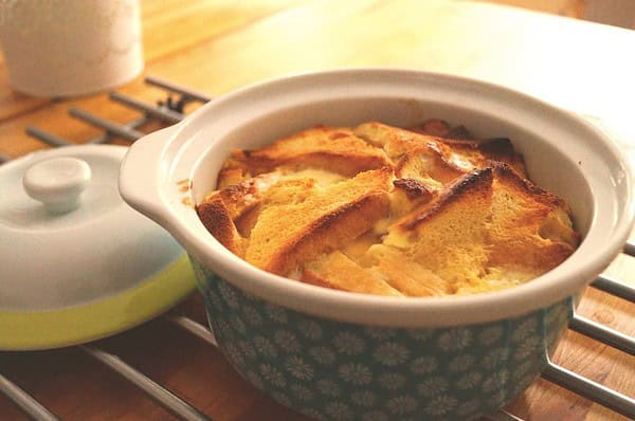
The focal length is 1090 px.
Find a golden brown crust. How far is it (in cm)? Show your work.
Position in the image: (391, 212)
Edges: (206, 199), (572, 224)
Size in pixels = √((572 − 206)² + (224 − 199)²) = 367 px
Physical size ≈ 13.4 cm
Depth = focal length × physical size ÷ size in pixels = 1090 × 13.4 ÷ 367 = 39.8 cm
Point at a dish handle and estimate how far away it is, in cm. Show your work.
Position in the image: (145, 174)
Edges: (140, 212), (152, 132)
Size in pixels = √((152 − 140)² + (212 − 132)²) = 81 px
Physical size ≈ 2.9 cm
Depth = focal length × physical size ÷ size in pixels = 1090 × 2.9 ÷ 81 = 39.0 cm
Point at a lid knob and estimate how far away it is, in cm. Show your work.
Position in the image: (57, 182)
Edges: (24, 188), (90, 177)
Size in pixels = √((90 − 24)² + (188 − 177)²) = 67 px
Physical size ≈ 2.7 cm
Depth = focal length × physical size ÷ size in pixels = 1090 × 2.7 ÷ 67 = 43.9 cm
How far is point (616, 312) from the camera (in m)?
0.441
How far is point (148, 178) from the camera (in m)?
0.394
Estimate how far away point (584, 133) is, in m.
0.414
